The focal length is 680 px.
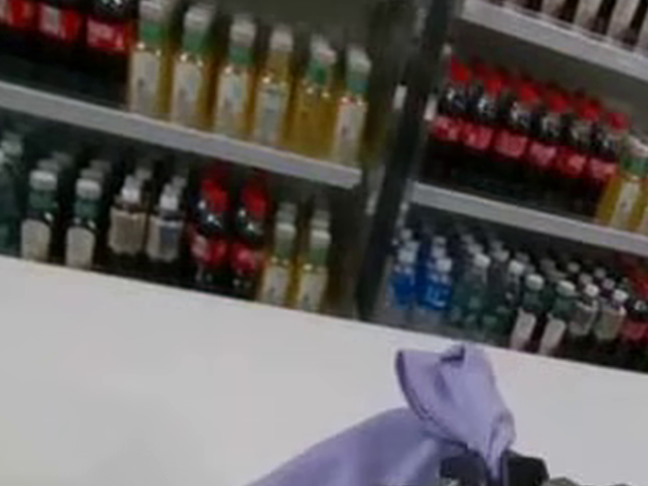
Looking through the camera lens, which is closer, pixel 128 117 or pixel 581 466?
pixel 581 466

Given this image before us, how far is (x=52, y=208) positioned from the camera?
1334 mm

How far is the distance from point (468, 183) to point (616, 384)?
852mm

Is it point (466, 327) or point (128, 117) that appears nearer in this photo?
point (128, 117)

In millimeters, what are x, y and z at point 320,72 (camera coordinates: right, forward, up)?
(1, 1289, 311)

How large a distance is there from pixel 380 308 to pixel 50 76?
71.3 cm

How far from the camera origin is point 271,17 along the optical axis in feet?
5.014

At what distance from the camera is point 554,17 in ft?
4.217

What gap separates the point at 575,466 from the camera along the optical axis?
0.437m

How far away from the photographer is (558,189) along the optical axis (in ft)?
4.559

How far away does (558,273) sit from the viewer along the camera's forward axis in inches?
59.01

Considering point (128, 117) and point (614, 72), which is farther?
point (614, 72)

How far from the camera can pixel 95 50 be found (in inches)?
49.25

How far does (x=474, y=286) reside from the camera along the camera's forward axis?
1.416 metres

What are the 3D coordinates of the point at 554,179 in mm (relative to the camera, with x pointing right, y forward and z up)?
(488, 1376, 136)

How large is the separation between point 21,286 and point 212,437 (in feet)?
0.637

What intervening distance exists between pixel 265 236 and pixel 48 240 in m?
0.385
